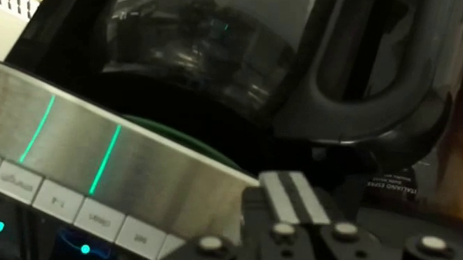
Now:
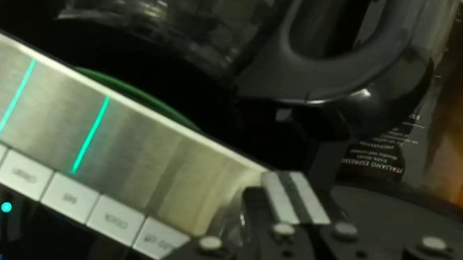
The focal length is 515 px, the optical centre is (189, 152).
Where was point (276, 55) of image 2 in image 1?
[306, 98]
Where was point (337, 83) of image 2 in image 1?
[367, 124]
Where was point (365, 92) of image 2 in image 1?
[393, 132]
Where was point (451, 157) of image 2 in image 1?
[460, 176]
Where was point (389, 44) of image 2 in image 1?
[410, 89]
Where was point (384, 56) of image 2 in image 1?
[407, 100]
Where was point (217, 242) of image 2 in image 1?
on the gripper
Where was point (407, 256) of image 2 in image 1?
on the gripper
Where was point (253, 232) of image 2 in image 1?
on the gripper
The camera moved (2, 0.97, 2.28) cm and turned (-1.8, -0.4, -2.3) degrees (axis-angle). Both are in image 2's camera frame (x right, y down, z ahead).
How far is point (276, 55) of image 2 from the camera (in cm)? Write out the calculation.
Same point in image 1: (306, 98)
Lens distortion: small
Corrected for the turn = (306, 98) rotated by (1.8, 0.4, 2.3) degrees = (313, 86)
Disparity in x = 313 - 276 = 37 px
Pixels from centre = 313 - 189 = 124 px
Depth = (focal length * move right - pixels from centre * move ahead) / disparity = (515 * 2 - 124 * 2.28) / 37 = (1030 - 282.72) / 37 = 747.28 / 37 = 20.2 cm
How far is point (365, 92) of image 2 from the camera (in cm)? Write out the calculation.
Same point in image 1: (393, 132)
Lens distortion: small
Corrected for the turn = (393, 132) rotated by (1.8, 0.4, 2.3) degrees = (398, 124)
Disparity in x = 398 - 365 = 33 px
Pixels from centre = 398 - 189 = 209 px
Depth = (focal length * move right - pixels from centre * move ahead) / disparity = (515 * 2 - 209 * 2.28) / 33 = (1030 - 476.52) / 33 = 553.48 / 33 = 16.8 cm
